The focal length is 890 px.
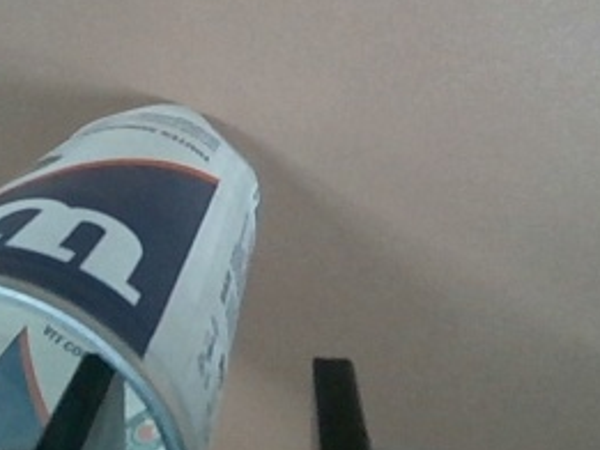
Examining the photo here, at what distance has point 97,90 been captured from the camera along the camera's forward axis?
0.324 metres

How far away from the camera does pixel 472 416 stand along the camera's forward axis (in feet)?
1.166

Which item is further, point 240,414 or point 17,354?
point 240,414

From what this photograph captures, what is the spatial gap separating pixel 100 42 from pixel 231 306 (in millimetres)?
155

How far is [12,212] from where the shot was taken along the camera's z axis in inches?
6.55

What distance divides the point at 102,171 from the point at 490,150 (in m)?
0.171

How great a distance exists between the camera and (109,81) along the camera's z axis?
0.323m

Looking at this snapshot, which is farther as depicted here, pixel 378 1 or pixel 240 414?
pixel 240 414

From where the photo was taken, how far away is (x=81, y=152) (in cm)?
22.3

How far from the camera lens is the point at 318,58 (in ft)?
1.050

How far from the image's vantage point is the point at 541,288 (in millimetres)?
342

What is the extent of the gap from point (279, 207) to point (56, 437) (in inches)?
8.05

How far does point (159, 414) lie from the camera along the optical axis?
0.449 feet

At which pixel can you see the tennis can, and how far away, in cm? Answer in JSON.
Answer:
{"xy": [81, 260], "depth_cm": 15.1}

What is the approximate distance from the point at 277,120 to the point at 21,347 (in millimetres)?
133

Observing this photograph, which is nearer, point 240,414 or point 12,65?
point 12,65

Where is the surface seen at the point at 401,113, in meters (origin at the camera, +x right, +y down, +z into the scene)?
(0.037, -0.041, 0.325)

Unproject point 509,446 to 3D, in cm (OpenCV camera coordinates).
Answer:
(8.0, 8.4, 35.9)
